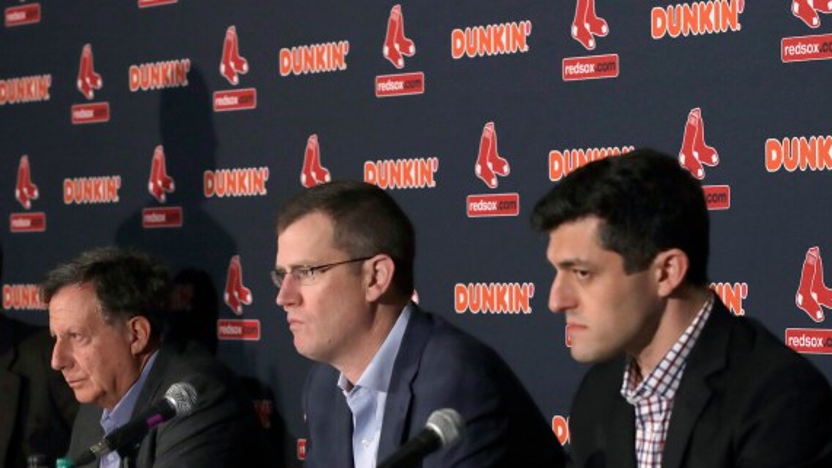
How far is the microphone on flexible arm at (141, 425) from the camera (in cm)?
605.5
